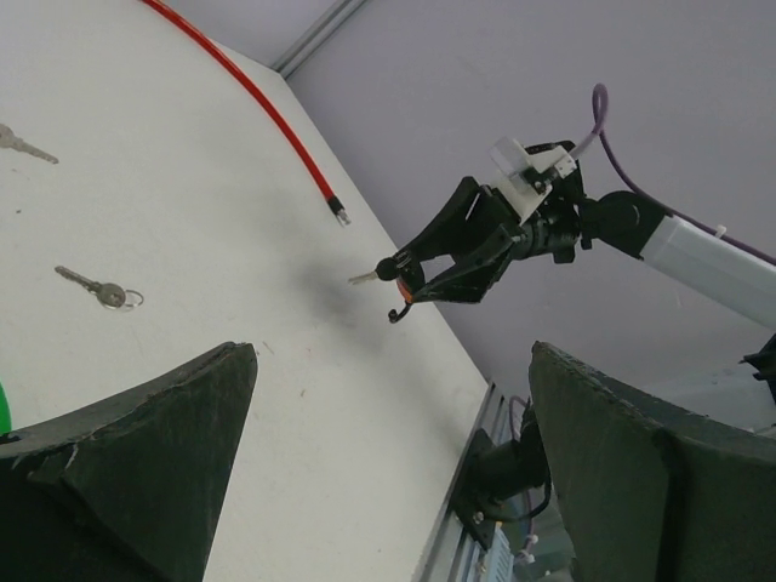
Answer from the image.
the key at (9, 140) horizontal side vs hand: Left.
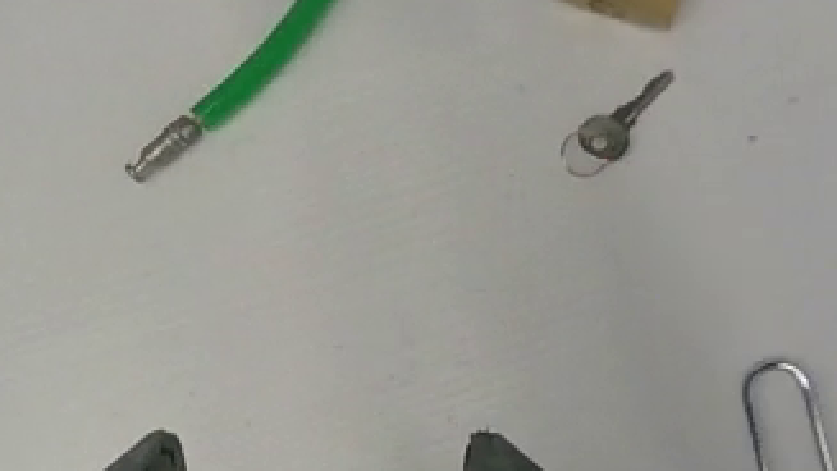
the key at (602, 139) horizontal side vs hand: Right.
